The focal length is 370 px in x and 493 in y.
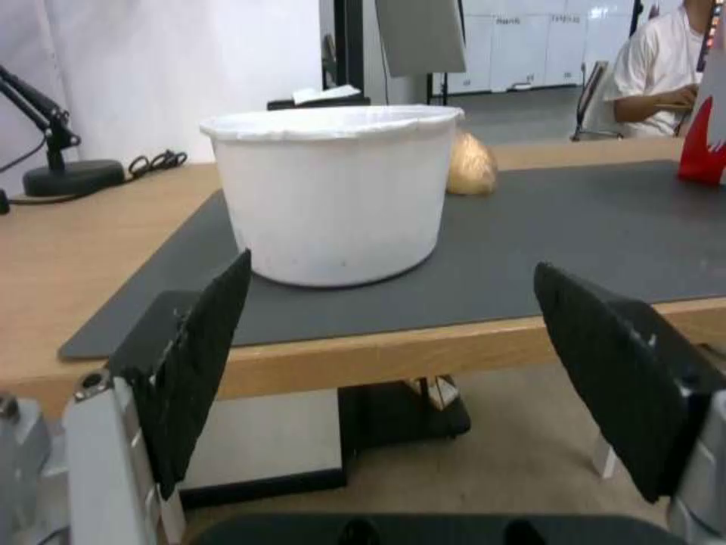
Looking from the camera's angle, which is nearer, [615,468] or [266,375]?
[266,375]

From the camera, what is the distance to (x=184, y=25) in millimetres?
755

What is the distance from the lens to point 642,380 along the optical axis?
80mm

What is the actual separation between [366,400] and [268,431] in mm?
383

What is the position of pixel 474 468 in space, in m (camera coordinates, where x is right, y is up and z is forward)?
(0.356, -0.470, 1.159)

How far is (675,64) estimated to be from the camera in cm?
181.6

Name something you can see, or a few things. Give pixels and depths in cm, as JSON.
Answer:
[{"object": "bowl", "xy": [333, 193], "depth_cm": 25.5}]

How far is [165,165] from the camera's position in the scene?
0.766 metres

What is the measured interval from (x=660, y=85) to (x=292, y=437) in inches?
84.71

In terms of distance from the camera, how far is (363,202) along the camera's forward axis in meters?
0.263

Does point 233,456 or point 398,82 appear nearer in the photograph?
point 233,456

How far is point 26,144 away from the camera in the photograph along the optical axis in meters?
0.748

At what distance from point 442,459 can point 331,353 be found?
107.5 centimetres

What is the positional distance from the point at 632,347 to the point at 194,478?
1.202 meters

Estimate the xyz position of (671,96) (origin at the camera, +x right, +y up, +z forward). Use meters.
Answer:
(1.473, 0.623, 1.736)

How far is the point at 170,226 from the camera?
44.8 cm

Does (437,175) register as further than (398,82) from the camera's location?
No

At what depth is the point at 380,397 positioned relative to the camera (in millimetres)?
1314
